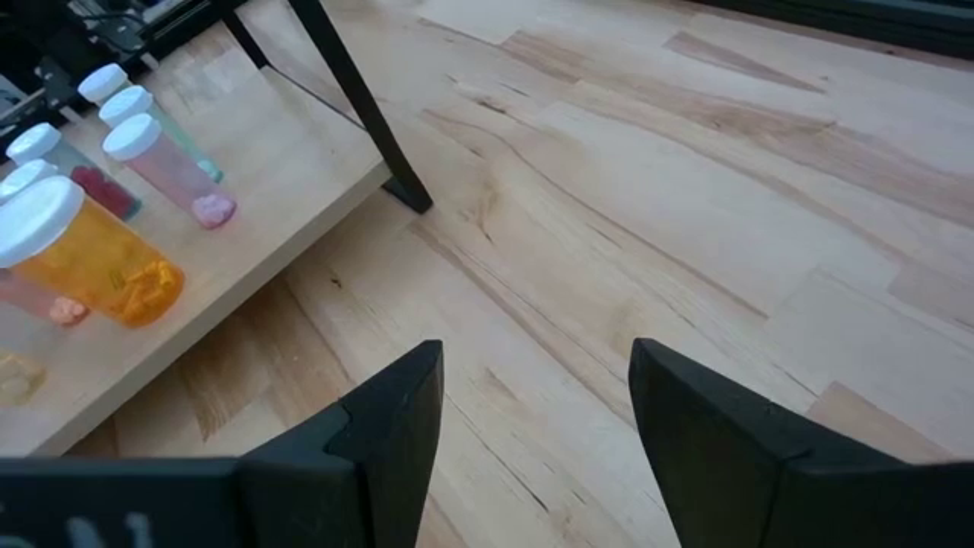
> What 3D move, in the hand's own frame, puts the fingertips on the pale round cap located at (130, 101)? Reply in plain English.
Should be 199 mm to the left, 51 mm up and 178 mm forward.
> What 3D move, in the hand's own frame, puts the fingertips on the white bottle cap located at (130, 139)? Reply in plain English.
Should be 182 mm to the left, 34 mm up and 147 mm forward.
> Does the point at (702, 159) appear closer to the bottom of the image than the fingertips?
No.
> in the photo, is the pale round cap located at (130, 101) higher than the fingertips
Yes.
